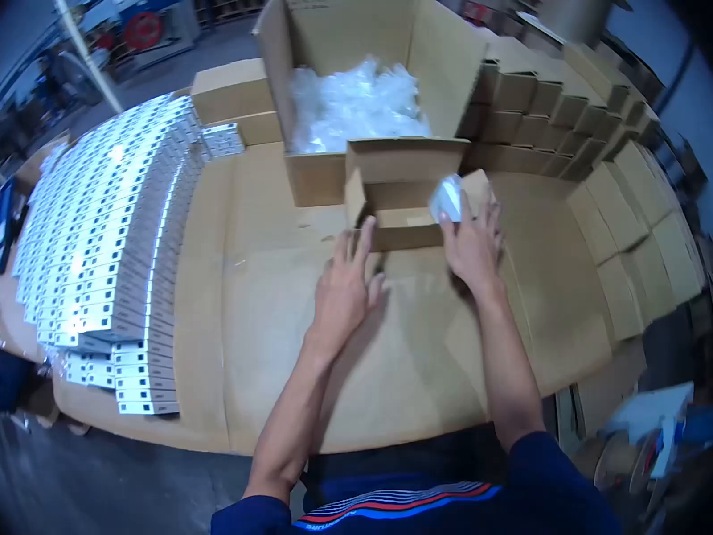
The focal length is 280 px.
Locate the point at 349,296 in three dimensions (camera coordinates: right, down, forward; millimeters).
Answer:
(-10, 38, 364)

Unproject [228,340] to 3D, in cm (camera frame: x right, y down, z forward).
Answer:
(-22.8, 13.2, 44.1)

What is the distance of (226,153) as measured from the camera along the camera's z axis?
59.1 centimetres

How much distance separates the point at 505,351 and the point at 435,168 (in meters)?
0.33

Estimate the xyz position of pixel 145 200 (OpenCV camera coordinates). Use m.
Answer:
(-0.376, -0.122, 0.377)

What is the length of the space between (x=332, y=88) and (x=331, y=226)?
0.30 meters

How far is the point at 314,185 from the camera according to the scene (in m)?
0.48

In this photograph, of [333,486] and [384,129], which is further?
[384,129]

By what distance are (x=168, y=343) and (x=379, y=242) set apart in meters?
0.46

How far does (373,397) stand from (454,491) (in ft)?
0.69

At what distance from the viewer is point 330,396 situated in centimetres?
41.6

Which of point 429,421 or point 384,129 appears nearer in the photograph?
point 429,421

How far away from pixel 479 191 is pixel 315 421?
44.8 centimetres

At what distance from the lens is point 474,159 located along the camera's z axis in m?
0.55

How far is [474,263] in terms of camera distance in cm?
37.9

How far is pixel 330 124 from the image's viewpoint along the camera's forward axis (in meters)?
0.46

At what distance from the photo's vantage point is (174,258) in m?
0.48

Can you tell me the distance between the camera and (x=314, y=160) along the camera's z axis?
445mm

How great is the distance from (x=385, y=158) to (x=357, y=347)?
319 mm

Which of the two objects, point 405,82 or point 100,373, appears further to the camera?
point 405,82

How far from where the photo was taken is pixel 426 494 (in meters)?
0.28
